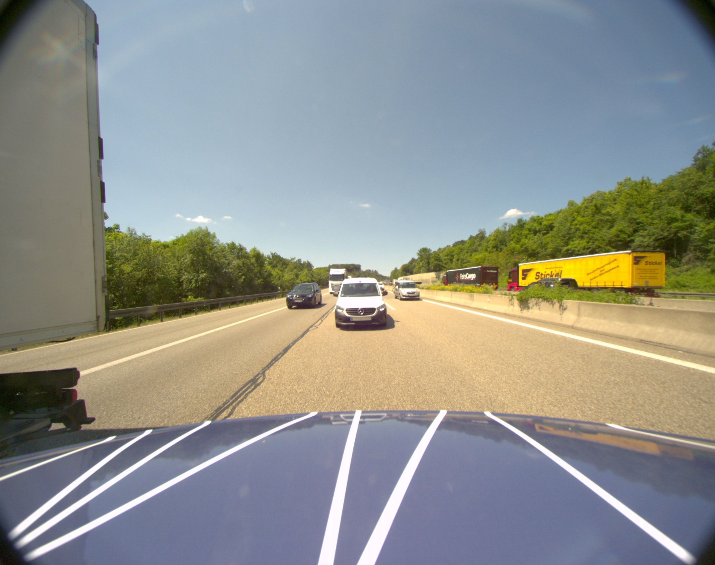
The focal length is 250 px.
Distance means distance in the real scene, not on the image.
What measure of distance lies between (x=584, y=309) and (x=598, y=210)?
4479 cm

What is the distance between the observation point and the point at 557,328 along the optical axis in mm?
8163

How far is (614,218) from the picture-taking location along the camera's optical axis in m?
34.1

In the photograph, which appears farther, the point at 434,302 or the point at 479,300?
the point at 434,302

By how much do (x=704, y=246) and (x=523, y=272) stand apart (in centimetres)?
1521

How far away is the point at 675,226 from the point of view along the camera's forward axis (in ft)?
87.8

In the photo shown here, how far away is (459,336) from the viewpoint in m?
7.50

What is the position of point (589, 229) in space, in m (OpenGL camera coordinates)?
(34.21, 8.18, -37.19)

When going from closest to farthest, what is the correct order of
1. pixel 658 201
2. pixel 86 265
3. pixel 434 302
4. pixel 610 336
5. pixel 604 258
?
1. pixel 86 265
2. pixel 610 336
3. pixel 434 302
4. pixel 604 258
5. pixel 658 201

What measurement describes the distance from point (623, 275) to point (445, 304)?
1568 cm

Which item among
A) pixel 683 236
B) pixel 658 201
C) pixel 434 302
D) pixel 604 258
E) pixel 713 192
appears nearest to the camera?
pixel 434 302

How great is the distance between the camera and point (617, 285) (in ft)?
68.3

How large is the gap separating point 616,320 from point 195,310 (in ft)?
61.2

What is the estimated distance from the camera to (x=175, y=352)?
6.66 metres

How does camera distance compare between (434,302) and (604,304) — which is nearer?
(604,304)

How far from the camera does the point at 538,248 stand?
166ft

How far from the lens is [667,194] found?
94.8ft

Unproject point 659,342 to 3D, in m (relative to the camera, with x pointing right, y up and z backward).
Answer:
(6.56, -1.24, -5.48)

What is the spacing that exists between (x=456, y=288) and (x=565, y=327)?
11.9 meters

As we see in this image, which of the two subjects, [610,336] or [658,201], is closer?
[610,336]

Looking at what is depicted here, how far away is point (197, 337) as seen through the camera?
8.47m

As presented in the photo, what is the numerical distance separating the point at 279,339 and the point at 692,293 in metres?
35.3

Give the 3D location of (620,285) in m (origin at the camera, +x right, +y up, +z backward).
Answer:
(21.41, -0.01, -20.52)
